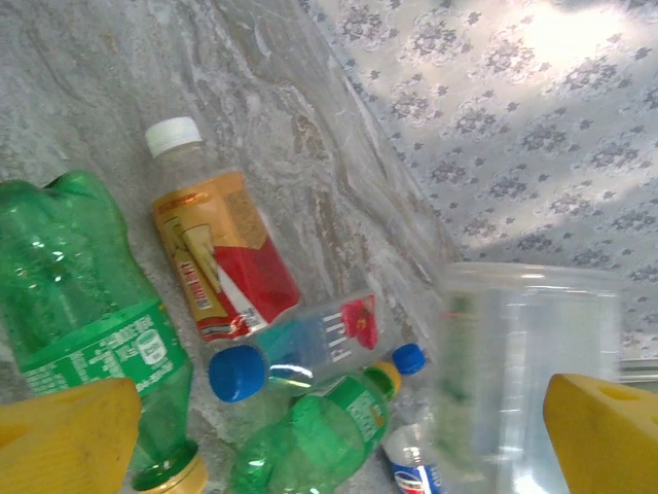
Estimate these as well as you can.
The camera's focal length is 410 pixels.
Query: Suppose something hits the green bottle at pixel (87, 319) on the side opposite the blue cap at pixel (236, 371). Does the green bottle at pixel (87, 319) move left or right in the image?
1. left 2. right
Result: 2
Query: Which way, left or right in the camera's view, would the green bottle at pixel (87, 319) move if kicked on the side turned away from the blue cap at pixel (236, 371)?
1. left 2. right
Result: 2
